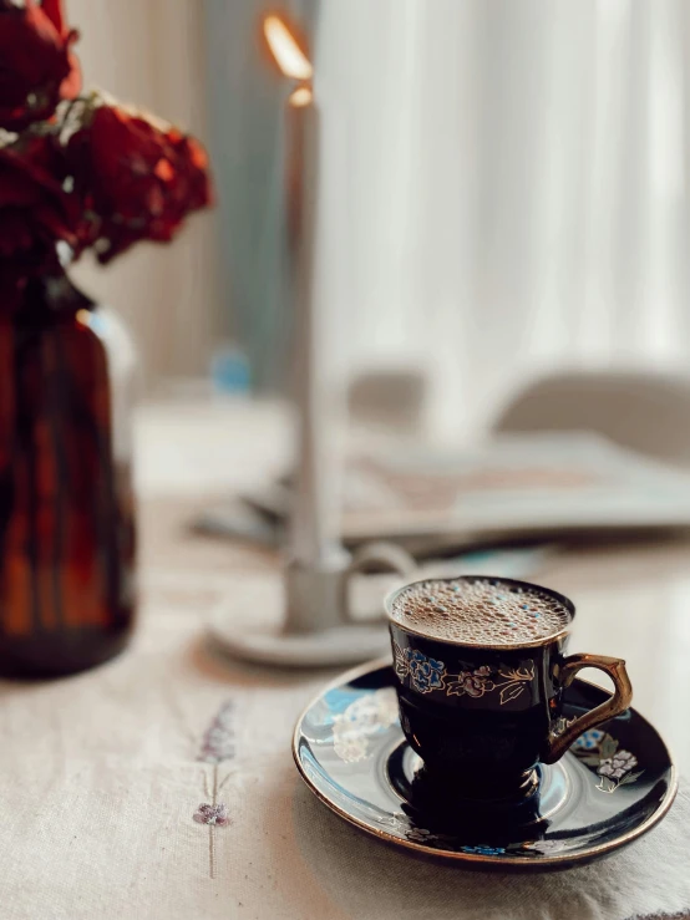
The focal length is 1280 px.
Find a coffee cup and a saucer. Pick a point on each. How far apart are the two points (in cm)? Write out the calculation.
Coffee cup: at (488, 680), depth ~ 38.7 cm
Saucer: at (480, 837), depth ~ 37.7 cm
Gap in the image plane ~ 4.5 cm
Depth gap = 38.7 - 37.7 = 1.0 cm
Straight-line distance = sqrt(gap in the image plane**2 + depth gap**2) = sqrt(4.5**2 + 1.0**2) = 4.6 cm
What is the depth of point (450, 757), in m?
0.397
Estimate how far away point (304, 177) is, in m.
0.509
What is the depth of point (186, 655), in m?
0.540
